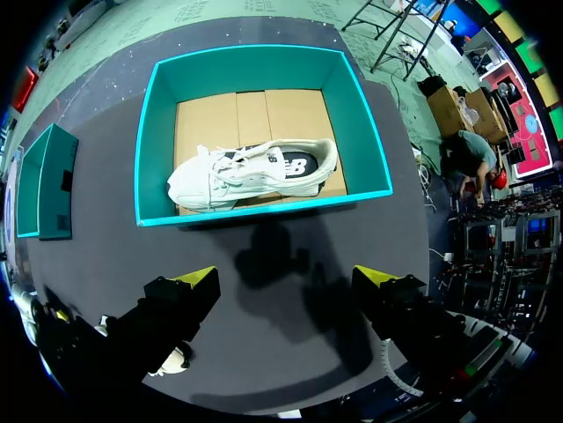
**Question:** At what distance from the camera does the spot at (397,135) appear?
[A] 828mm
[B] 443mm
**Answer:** B

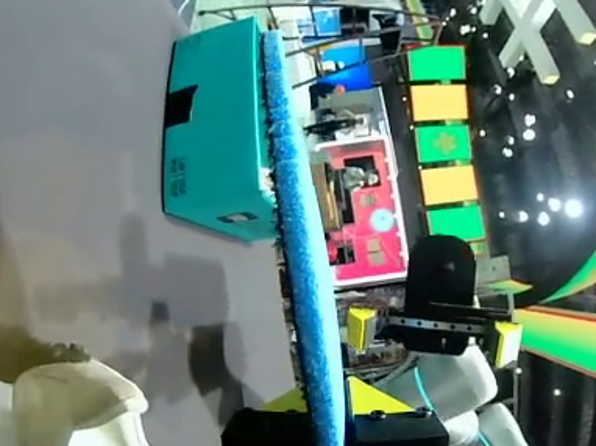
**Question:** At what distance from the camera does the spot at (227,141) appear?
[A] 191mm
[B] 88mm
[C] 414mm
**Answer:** C

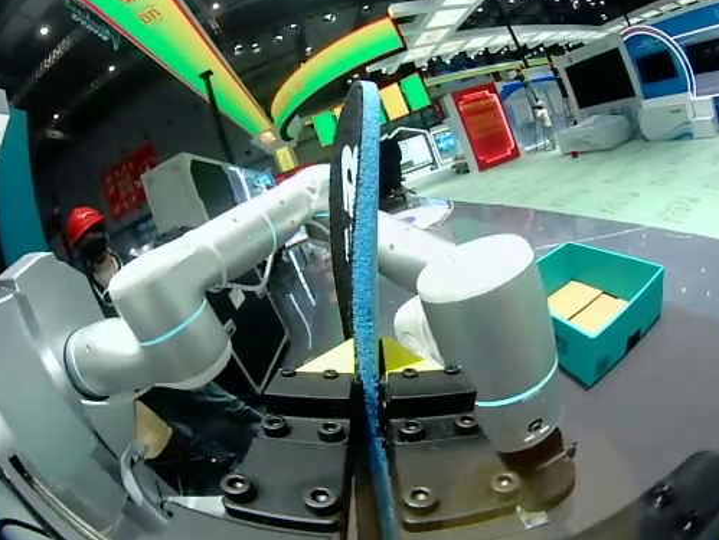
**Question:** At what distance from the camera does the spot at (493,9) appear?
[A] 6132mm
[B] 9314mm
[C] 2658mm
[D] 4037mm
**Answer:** A

